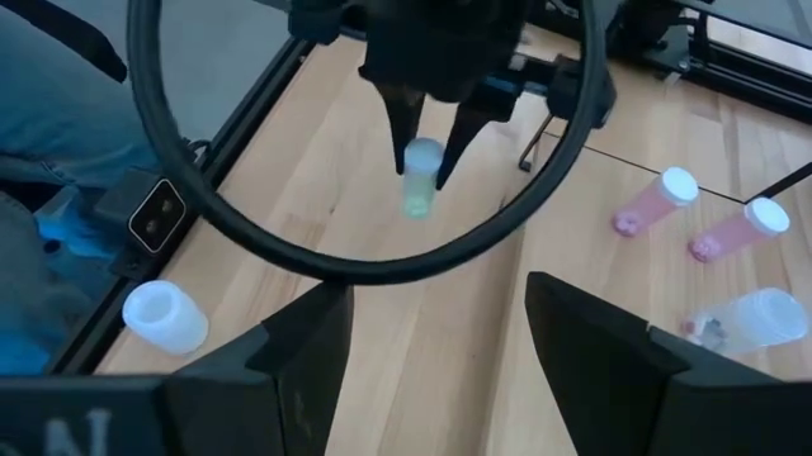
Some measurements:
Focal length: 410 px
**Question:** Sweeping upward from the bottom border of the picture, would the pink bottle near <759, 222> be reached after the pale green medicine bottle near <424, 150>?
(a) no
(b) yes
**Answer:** (a) no

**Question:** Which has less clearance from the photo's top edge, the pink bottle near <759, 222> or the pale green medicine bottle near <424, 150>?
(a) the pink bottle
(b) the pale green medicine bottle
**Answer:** (b) the pale green medicine bottle

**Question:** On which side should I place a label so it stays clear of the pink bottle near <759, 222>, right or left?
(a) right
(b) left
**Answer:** (b) left

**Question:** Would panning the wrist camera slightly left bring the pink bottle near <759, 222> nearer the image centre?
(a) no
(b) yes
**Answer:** (a) no

